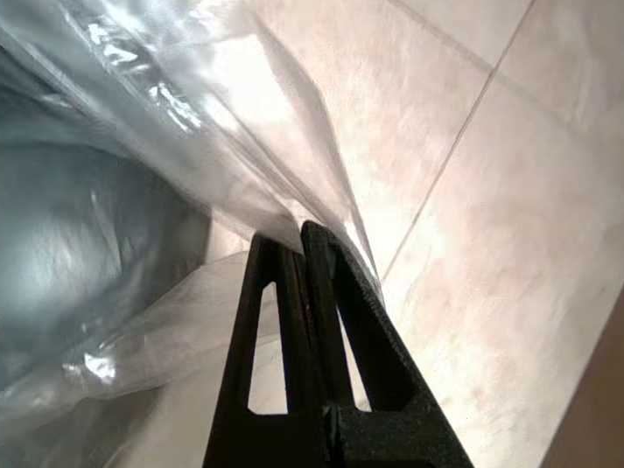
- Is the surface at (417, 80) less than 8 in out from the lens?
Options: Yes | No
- No
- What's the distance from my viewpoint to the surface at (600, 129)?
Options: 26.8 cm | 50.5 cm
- 50.5 cm
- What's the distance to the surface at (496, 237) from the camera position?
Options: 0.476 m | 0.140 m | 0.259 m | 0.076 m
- 0.476 m
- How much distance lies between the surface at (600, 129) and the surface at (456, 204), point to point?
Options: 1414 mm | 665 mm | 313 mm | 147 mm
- 147 mm
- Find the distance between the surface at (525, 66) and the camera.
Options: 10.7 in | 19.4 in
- 19.4 in
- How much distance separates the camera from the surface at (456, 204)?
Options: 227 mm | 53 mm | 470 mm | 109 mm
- 470 mm
